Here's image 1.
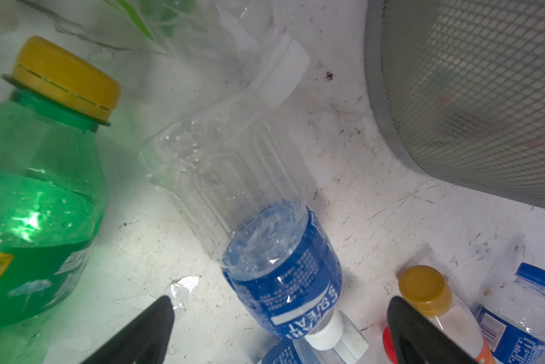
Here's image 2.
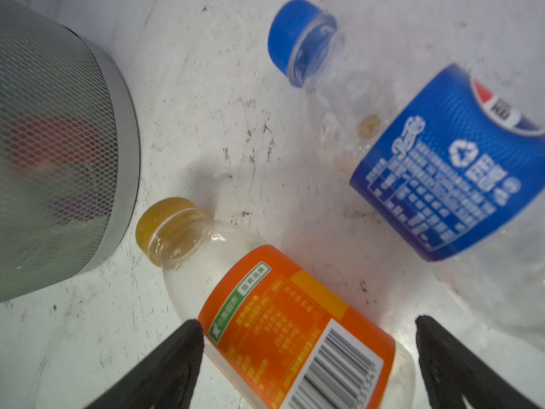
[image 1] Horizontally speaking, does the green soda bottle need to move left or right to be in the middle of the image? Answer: right
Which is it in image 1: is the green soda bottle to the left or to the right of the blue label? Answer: left
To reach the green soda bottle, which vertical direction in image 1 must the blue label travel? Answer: up
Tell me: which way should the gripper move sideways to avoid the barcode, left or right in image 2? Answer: left
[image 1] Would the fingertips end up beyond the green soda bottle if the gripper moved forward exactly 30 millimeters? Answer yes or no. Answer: yes
